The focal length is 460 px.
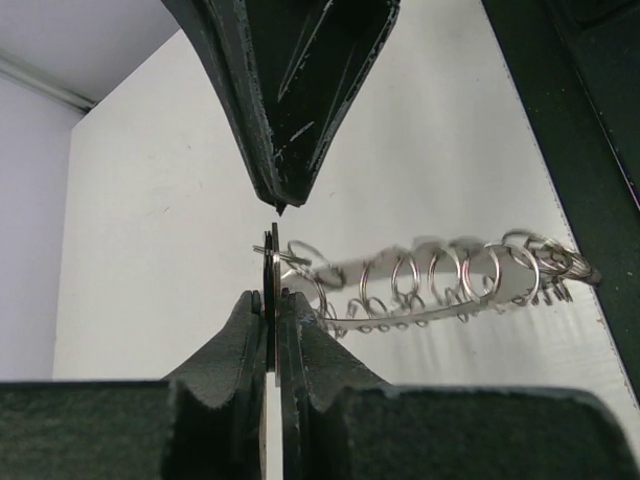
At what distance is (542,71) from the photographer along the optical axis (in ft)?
1.120

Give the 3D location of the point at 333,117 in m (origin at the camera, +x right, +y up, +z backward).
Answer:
(0.004, 0.042, -0.159)

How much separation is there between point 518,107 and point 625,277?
0.457 ft

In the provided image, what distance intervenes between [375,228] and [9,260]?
0.587 m

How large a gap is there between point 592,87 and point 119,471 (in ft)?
1.211

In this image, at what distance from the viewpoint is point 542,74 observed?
341 mm

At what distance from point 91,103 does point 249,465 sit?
936mm

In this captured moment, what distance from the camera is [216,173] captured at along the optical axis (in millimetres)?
535

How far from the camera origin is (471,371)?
31.9cm

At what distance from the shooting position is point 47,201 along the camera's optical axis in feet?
2.411

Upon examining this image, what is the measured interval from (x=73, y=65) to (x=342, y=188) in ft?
2.098

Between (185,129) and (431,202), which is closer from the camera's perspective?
(431,202)

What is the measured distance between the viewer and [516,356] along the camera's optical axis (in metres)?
0.305

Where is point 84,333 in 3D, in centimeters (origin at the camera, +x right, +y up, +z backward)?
(-34.3, -13.5, -63.0)

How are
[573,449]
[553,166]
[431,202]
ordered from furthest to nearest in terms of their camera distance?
1. [431,202]
2. [553,166]
3. [573,449]

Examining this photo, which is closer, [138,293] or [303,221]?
[303,221]

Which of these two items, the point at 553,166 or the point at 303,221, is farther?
the point at 303,221

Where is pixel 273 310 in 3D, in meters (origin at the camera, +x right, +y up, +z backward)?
(-0.013, -0.019, -0.121)

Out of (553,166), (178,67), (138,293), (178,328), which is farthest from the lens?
(178,67)

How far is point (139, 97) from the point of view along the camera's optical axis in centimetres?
69.3

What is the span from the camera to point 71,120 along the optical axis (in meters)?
0.823

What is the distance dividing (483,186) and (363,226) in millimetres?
102

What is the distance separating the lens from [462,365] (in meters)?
0.323
